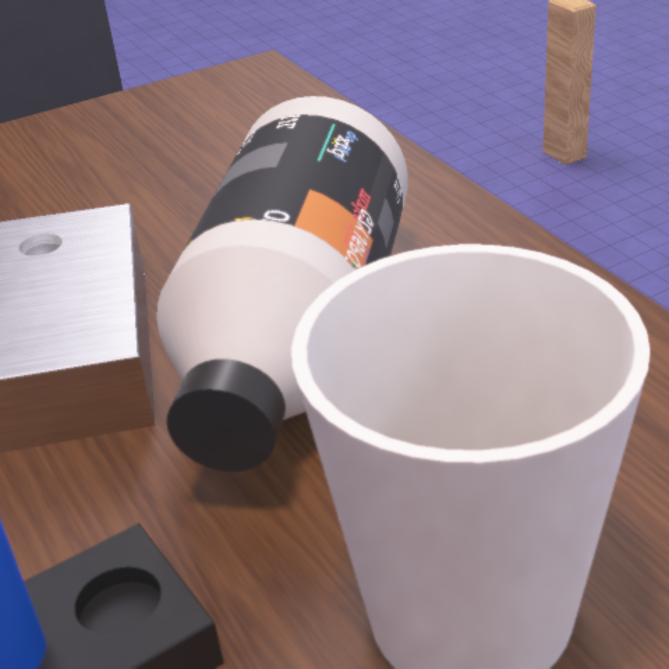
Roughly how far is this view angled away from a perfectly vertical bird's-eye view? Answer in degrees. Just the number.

54

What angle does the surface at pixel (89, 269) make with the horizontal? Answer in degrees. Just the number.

0

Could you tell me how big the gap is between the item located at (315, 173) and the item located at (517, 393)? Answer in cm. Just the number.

3

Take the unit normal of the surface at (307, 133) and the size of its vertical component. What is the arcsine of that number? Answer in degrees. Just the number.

86

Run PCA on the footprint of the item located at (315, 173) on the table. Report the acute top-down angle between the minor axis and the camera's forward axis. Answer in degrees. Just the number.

79

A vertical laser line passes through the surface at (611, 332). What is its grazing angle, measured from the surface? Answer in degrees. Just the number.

7

